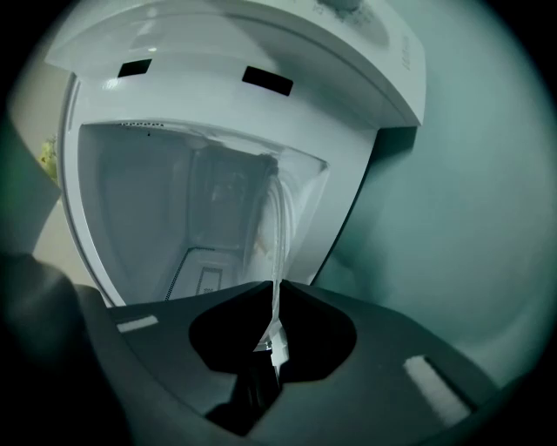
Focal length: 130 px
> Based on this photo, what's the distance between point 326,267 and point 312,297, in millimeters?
59 mm
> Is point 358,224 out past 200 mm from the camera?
Nope
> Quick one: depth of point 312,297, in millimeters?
72 mm
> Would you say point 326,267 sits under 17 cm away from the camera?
Yep
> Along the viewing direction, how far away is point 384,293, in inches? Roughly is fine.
3 in
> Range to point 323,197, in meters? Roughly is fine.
0.08 m
